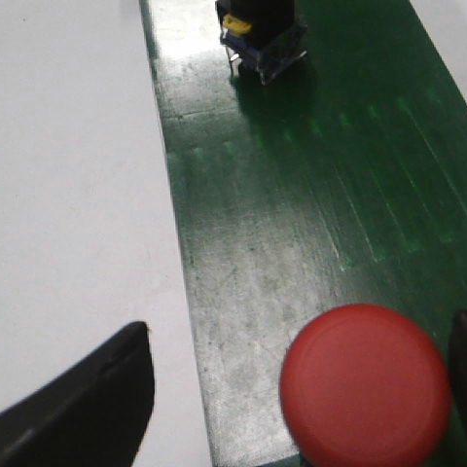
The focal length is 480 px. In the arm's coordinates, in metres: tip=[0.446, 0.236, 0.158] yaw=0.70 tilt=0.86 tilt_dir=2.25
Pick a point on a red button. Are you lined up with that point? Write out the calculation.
Red button: pixel (366, 384)
Where the gripper would land if it went straight down: (309, 354)
Offset right in the picture ≈ 0.012 m
Offset up in the picture ≈ -0.009 m
Picture right, in the arm's axes = (cos(yaw), sin(yaw)) = (cos(0.70), sin(0.70)) = (0.765, 0.644)
Picture up, in the arm's axes = (-sin(yaw), cos(yaw)) = (-0.644, 0.765)
Move = offset right * picture right + offset up * picture up = 0.012 * (0.765, 0.644) + (-0.009) * (-0.644, 0.765) = (0.015, 0.001) m
Target = tip + move = (0.446, 0.236) + (0.015, 0.001) = (0.461, 0.237) m
Length of the move = sqrt(0.015^2 + 0.001^2) = 0.015 m
Lined up (within 0.02 m)? 0.015 < 0.02, so yes
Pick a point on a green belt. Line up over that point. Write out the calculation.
Green belt: pixel (309, 195)
Where the gripper would land if it went straight down: (309, 354)
Offset right in the picture ≈ 0.003 m
Offset up in the picture ≈ 0.086 m
Picture right, in the arm's axes = (cos(yaw), sin(yaw)) = (cos(0.70), sin(0.70)) = (0.765, 0.644)
Picture up, in the arm's axes = (-sin(yaw), cos(yaw)) = (-0.644, 0.765)
Move = offset right * picture right + offset up * picture up = 0.003 * (0.765, 0.644) + 0.086 * (-0.644, 0.765) = (-0.053, 0.068) m
Target = tip + move = (0.446, 0.236) + (-0.053, 0.068) = (0.393, 0.304) m
Length of the move = sqrt((-0.053)^2 + 0.068^2) = 0.086 m
Lined up already (within 0.02 m)? 0.086 >= 0.02, so no
